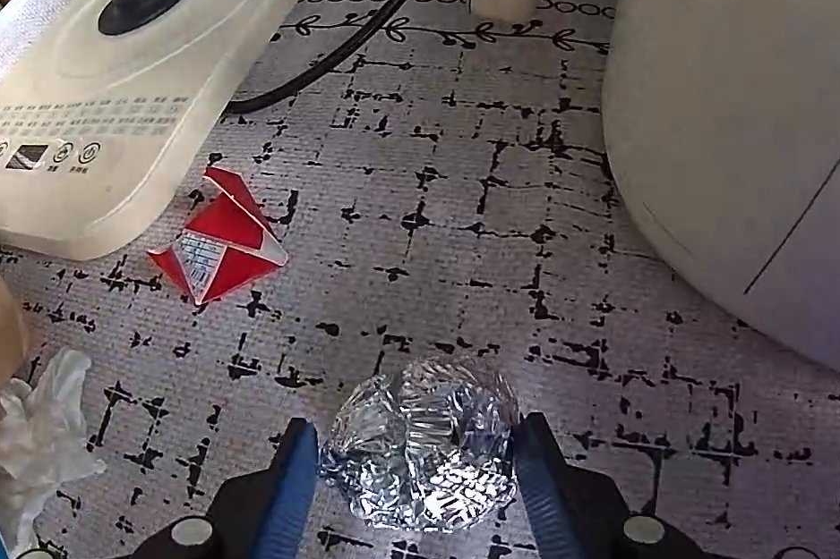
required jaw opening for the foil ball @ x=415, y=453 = 40 mm.
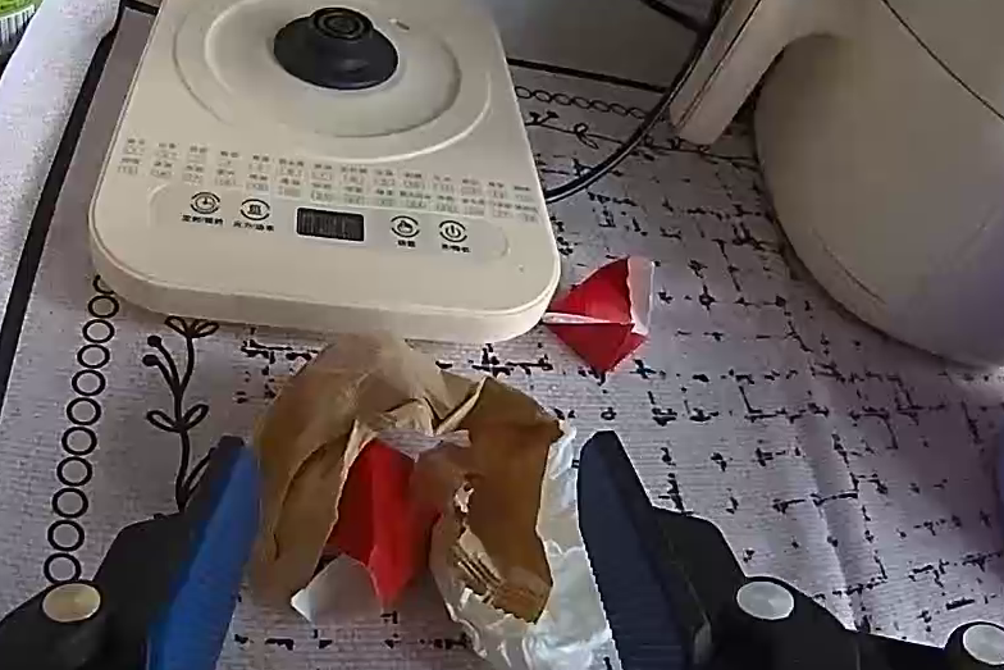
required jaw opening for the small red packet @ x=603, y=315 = 36 mm.
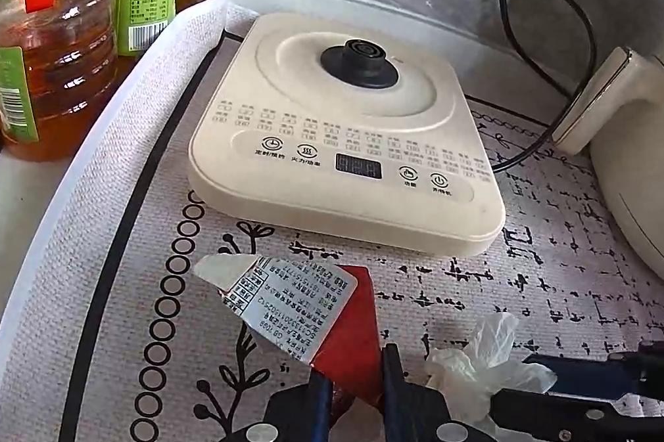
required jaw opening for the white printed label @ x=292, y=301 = 28 mm.
